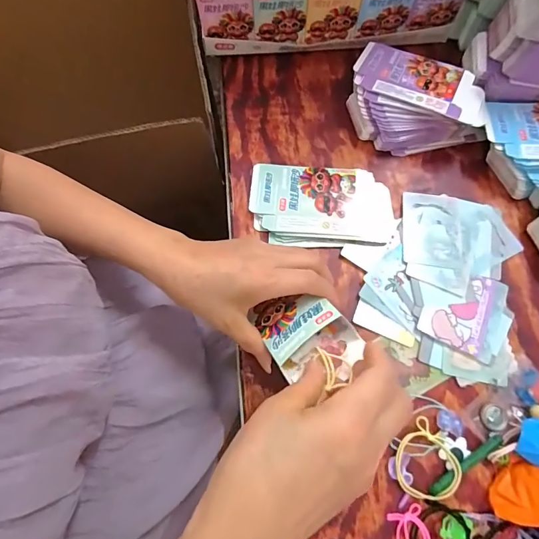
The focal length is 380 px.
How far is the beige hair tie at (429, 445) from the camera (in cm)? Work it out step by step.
Endpoints: (424, 415), (424, 500)
Actual size ≈ 7.5 cm
Size in the image = 500 − 415 = 85 px
Depth = focal length × actual size / size in the image = 380 × 7.5 / 85 = 33.5 cm
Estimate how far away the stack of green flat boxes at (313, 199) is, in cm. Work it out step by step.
Endpoints: (249, 200), (392, 208)
Actual size ≈ 16.4 cm
Size in the image = √((392 − 249)² + (208 − 200)²) = 143 px
Depth = focal length × actual size / size in the image = 380 × 16.4 / 143 = 43.6 cm
